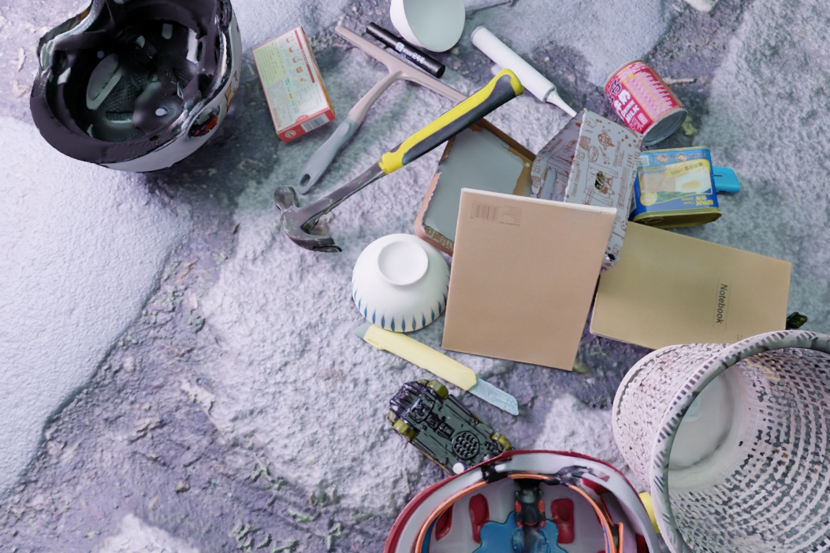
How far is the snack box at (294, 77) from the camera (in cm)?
95.2
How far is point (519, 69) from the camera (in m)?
0.948
